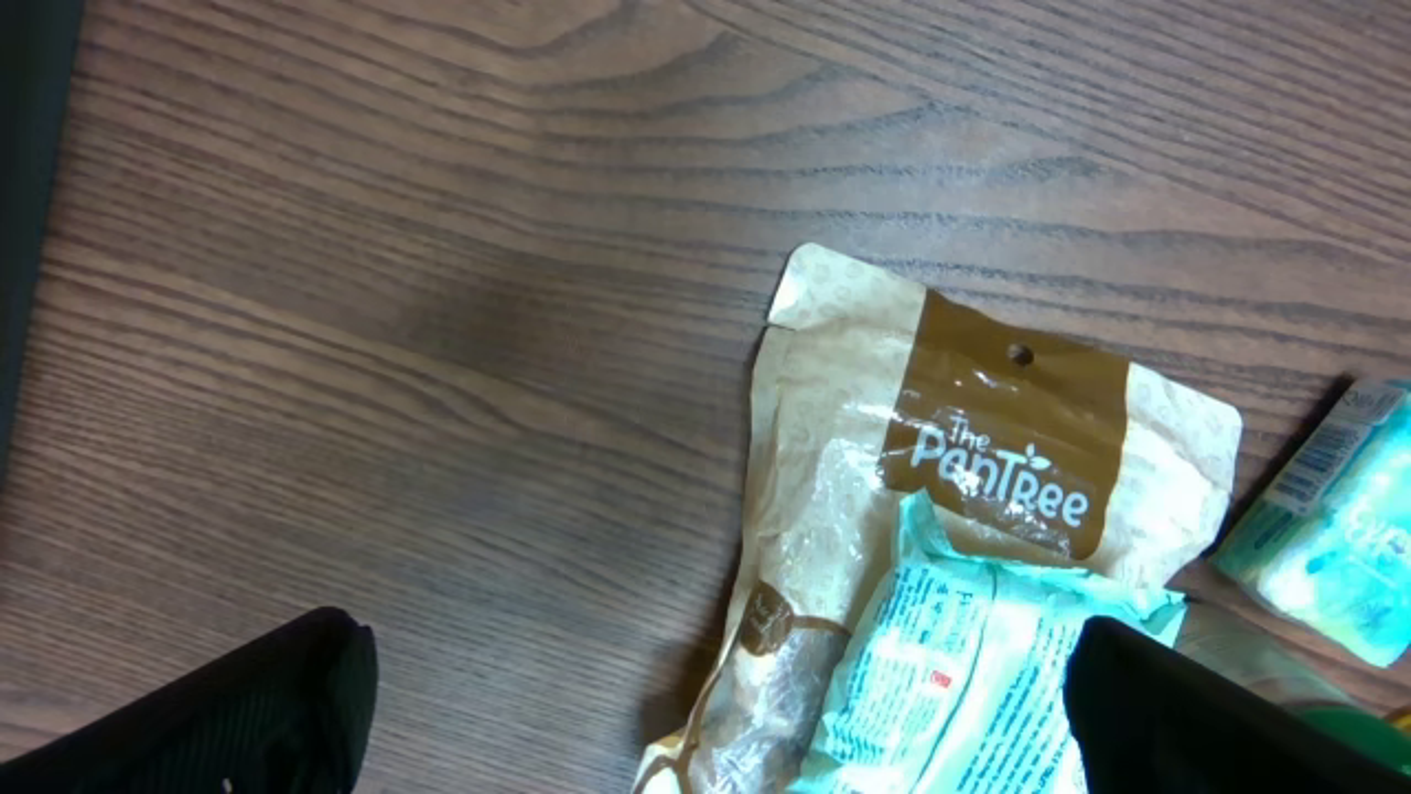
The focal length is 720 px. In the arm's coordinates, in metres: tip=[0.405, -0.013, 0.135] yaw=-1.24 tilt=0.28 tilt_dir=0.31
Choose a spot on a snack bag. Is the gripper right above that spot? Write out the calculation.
Snack bag: pixel (1065, 453)
Going straight down, the gripper lands at: (704, 427)
Offset right in the image ≈ 0.106 m
Offset up in the image ≈ -0.002 m
Image right, in the arm's axes = (cos(yaw), sin(yaw)) = (cos(-1.24), sin(-1.24)) = (0.325, -0.946)
Image up, in the arm's axes = (-sin(yaw), cos(yaw)) = (0.946, 0.325)
Move = offset right · image right + offset up · image up = 0.106 · (0.325, -0.946) + (-0.002) · (0.946, 0.325) = (0.033, -0.101) m
New position = tip + move = (0.405, -0.013) + (0.033, -0.101) = (0.438, -0.114) m
Distance to move = √(0.033² + (-0.101)²) = 0.106 m
Lined up (within 0.02 m)? 0.106 ≥ 0.02, so no
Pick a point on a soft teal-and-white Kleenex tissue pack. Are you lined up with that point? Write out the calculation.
Soft teal-and-white Kleenex tissue pack: pixel (1315, 552)
Going straight down, the gripper lands at: (704, 427)
Offset right in the image ≈ 0.183 m
Offset up in the image ≈ -0.031 m
Image right, in the arm's axes = (cos(yaw), sin(yaw)) = (cos(-1.24), sin(-1.24)) = (0.325, -0.946)
Image up, in the arm's axes = (-sin(yaw), cos(yaw)) = (0.946, 0.325)
Move = offset right · image right + offset up · image up = 0.183 · (0.325, -0.946) + (-0.031) · (0.946, 0.325) = (0.030, -0.183) m
New position = tip + move = (0.405, -0.013) + (0.030, -0.183) = (0.435, -0.196) m
Distance to move = √(0.030² + (-0.183)²) = 0.185 m
Lined up (within 0.02 m)? 0.185 ≥ 0.02, so no
